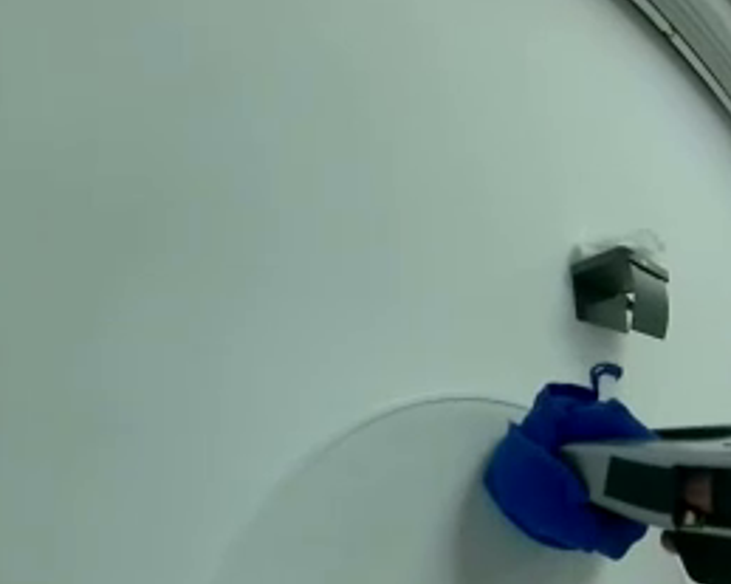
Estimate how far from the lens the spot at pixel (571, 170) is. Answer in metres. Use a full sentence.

Measured from the camera, the spot at pixel (571, 170) is 0.835 m away.

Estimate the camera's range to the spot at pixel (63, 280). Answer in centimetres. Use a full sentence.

The distance from the camera to the spot at pixel (63, 280) is 36.5 cm.

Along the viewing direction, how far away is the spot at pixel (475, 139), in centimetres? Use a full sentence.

Along the camera's viewing axis, the spot at pixel (475, 139) is 70.7 cm out.

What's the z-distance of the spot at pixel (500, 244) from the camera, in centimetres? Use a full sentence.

In this image, the depth of the spot at pixel (500, 244) is roughly 65.3 cm.

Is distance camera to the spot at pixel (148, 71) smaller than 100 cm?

Yes

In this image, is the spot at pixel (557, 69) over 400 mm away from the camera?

Yes

